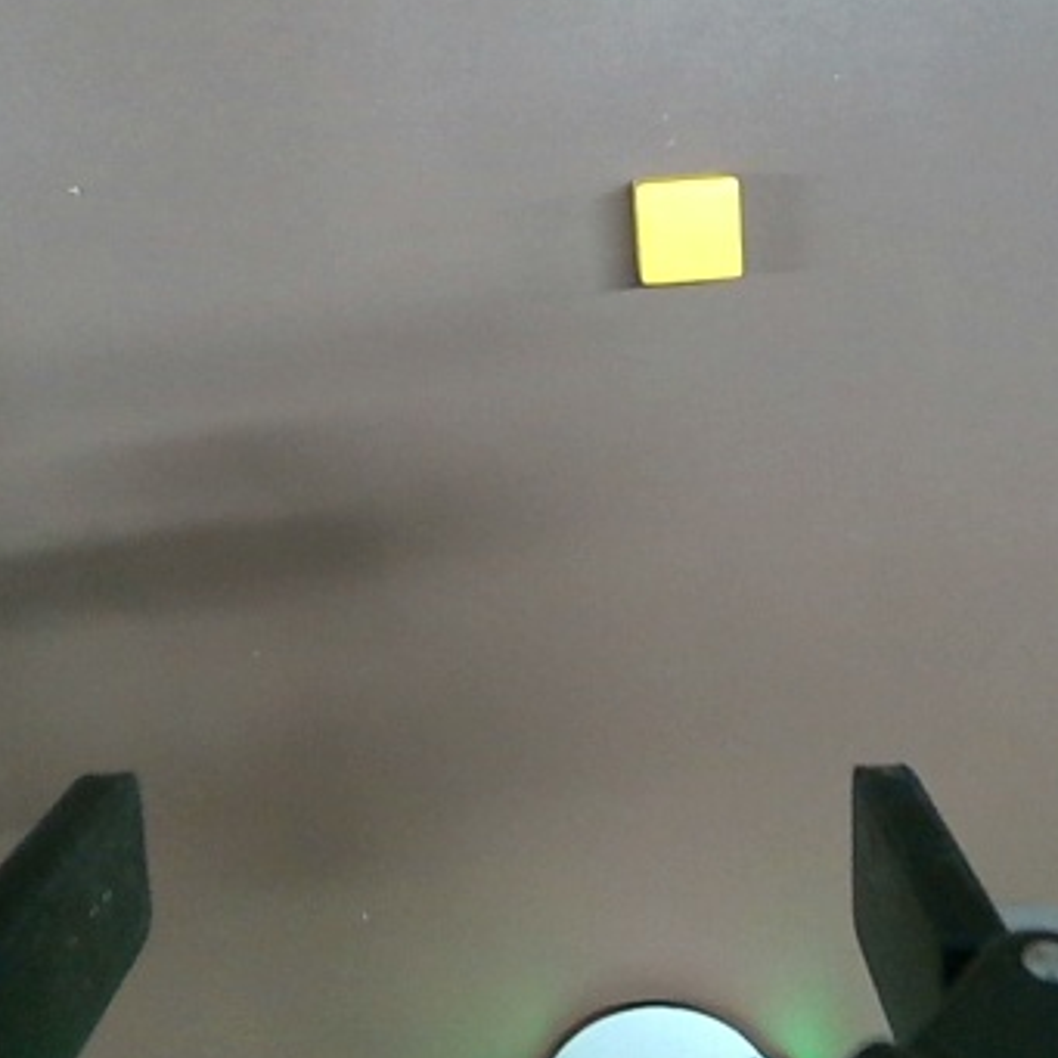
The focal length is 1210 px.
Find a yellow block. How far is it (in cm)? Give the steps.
Pixel: (684, 215)
Endpoints: (686, 179), (691, 282)
Apparent span = √((691 - 686)² + (282 - 179)²) = 103 px
Real span ≈ 5.1 cm
Depth = focal length · real span / apparent span = 1210 · 5.1 / 103 = 59.9 cm
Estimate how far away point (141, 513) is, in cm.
67.6
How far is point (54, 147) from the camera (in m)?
0.637
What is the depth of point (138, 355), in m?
0.658
